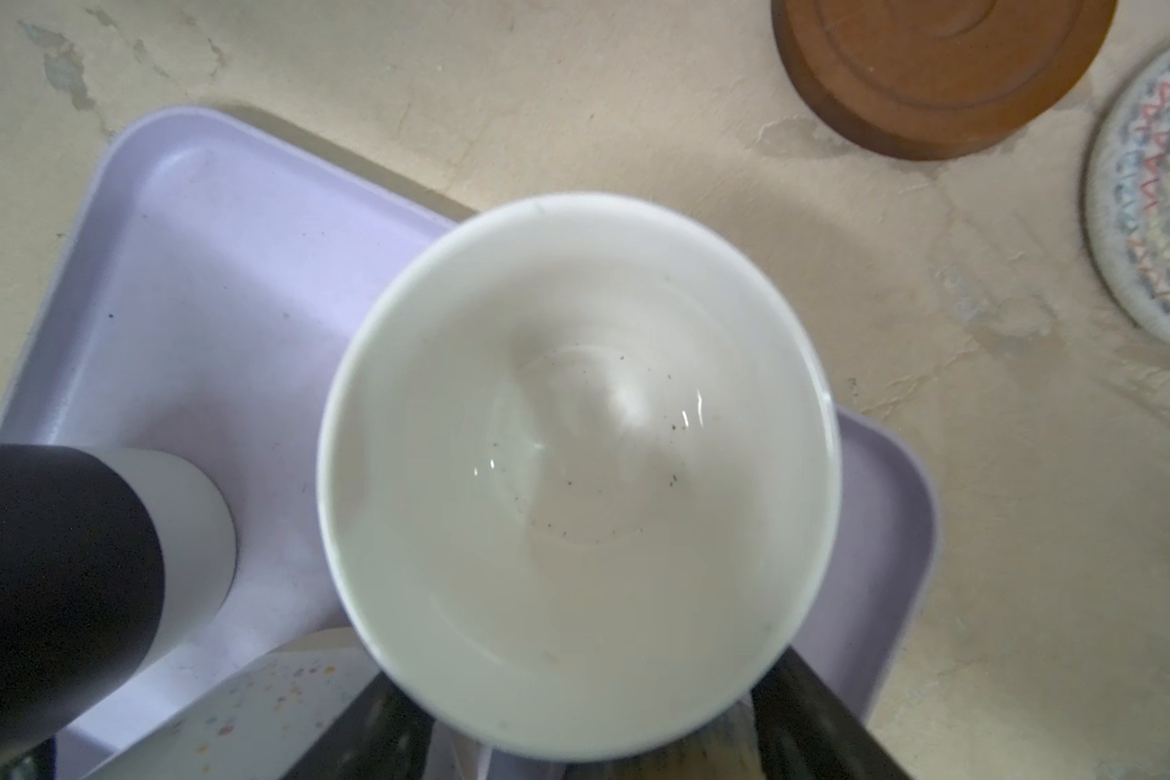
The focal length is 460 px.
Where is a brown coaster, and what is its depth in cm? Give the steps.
Position in the image: (924, 78)
Edge pixels: (791, 79), (1078, 79)
Apparent size = 1078 - 791 = 287 px
True size: about 9.1 cm
Distance from the camera = focal length * true size / apparent size = 460 * 9.1 / 287 = 14.6 cm
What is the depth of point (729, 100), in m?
0.165
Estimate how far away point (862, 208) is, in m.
0.163
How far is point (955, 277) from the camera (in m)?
0.162
